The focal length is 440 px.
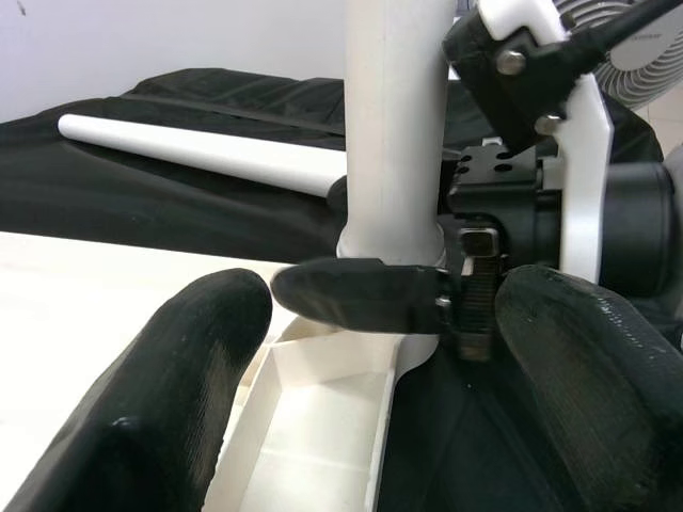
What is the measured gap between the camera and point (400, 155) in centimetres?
15.2

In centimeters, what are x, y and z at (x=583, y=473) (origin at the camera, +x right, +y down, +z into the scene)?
(3.8, 3.5, 6.9)

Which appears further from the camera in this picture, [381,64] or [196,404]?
[381,64]

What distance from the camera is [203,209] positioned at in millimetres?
369

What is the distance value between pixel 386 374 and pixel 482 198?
111 mm

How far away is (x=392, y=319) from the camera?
0.144 m

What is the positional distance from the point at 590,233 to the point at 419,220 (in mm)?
59

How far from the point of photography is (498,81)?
11.7 centimetres

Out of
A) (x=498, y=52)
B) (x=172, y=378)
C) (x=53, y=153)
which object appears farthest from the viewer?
(x=53, y=153)

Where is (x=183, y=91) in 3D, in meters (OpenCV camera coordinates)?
(-0.230, -0.231, 0.612)

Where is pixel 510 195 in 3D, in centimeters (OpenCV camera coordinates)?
(5.2, -1.8, 13.5)

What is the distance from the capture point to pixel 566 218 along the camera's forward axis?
0.412 ft

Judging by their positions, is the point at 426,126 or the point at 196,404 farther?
the point at 426,126

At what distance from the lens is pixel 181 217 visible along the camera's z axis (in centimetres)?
36.5

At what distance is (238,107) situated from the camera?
0.563 m

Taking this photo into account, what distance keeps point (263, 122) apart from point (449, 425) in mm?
422

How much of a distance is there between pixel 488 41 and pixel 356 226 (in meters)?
0.081

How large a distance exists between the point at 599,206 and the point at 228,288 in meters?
0.103

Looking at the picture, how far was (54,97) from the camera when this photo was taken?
0.536 meters

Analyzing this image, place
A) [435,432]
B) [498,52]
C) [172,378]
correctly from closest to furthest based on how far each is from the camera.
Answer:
[172,378] → [498,52] → [435,432]

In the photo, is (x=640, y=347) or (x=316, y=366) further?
(x=316, y=366)

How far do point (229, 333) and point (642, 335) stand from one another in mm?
67

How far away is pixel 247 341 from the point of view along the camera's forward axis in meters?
0.087
